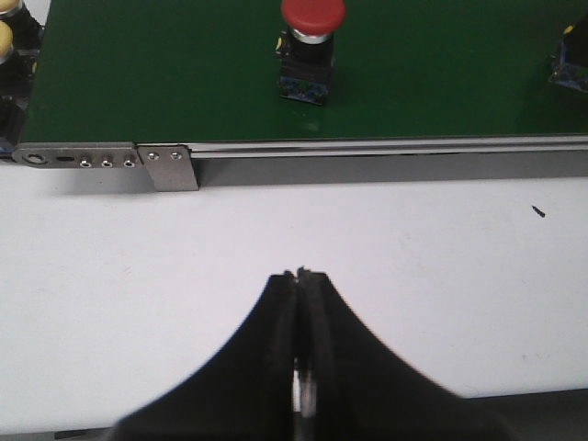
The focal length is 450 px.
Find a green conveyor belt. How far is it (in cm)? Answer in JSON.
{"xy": [140, 71], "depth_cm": 32.8}
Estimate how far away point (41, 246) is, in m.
0.340
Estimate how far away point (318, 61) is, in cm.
29.5
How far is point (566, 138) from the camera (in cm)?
32.8
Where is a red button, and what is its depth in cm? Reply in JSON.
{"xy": [315, 17], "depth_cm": 26.7}
